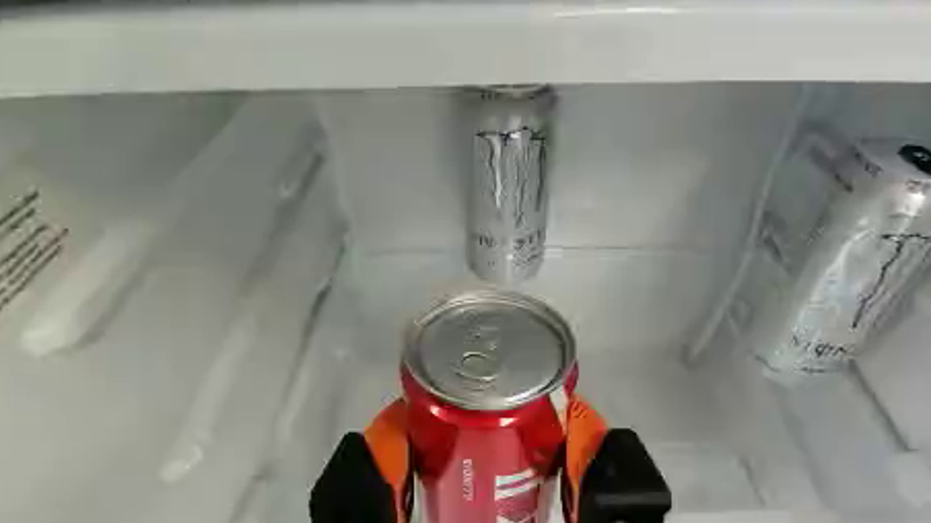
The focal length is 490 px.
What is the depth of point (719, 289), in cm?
48.1
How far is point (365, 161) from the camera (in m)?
0.400
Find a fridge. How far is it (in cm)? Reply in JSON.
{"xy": [136, 186], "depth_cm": 19.1}
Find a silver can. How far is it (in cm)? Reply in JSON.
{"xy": [507, 120], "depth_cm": 30.7}
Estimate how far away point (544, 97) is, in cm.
30.1
